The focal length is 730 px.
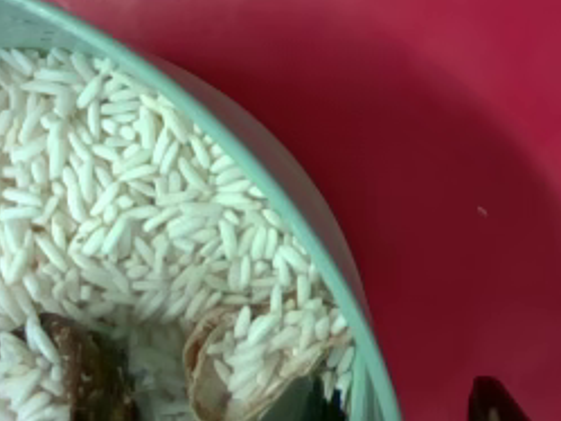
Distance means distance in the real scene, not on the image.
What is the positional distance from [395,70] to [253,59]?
0.023 m

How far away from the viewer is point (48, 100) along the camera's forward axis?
120 mm

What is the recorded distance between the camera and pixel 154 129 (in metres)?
0.117

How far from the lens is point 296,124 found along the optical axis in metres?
0.118

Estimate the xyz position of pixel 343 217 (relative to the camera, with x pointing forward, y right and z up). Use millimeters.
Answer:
(119, 11, -1)

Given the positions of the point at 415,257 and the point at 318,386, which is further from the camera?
the point at 415,257

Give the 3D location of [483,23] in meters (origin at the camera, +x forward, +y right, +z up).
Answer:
(0.106, 0.031, 0.028)

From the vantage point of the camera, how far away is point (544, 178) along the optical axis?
0.359ft

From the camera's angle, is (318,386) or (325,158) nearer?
(318,386)

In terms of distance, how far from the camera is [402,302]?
12.0 cm

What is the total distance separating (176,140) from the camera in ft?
0.382

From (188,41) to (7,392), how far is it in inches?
2.29

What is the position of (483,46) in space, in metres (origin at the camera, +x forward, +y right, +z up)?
(0.107, 0.031, 0.025)

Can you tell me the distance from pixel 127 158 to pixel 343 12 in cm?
4.1

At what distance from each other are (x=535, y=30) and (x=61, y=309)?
3.41 inches

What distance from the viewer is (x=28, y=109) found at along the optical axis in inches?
4.74

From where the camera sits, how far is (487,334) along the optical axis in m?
0.118

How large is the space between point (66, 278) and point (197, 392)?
0.028 metres

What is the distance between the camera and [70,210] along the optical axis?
0.399 ft

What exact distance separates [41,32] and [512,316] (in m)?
0.086
